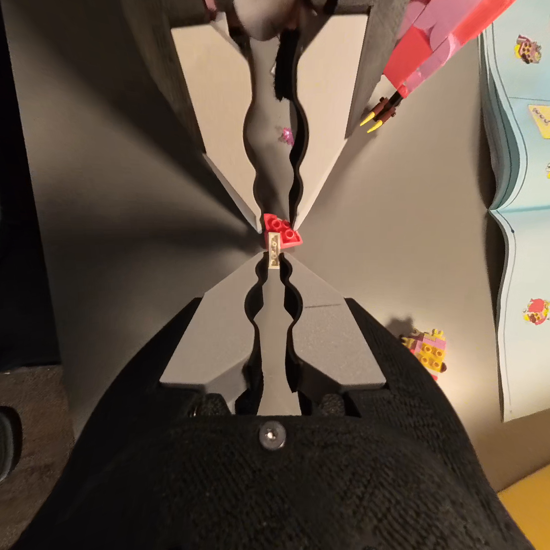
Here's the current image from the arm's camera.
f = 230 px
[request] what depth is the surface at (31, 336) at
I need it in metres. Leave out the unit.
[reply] 0.226
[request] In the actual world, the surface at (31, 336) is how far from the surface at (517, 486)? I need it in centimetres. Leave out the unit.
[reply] 48.0
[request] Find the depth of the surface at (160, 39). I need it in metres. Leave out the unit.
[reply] 0.078
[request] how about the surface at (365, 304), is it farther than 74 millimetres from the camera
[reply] Yep
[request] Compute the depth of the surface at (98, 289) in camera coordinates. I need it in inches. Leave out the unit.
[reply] 5.8
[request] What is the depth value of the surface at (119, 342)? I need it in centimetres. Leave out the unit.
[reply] 15.0
